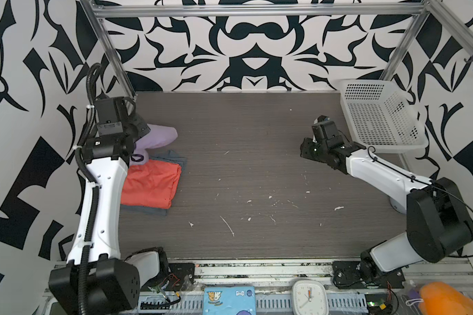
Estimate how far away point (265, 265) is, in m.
0.783
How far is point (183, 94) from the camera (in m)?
1.249
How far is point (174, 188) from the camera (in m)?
0.886
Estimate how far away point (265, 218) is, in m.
0.867
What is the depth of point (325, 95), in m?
1.250
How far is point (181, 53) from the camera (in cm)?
112.4
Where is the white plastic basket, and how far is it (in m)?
(379, 117), 1.139 m
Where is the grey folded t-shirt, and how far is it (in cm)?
(176, 157), 100.6 cm
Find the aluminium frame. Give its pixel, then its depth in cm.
(99, 12), 94.4 cm
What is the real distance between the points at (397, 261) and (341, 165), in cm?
23.5
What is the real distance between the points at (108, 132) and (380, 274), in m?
0.723
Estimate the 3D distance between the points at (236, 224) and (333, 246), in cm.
31.2
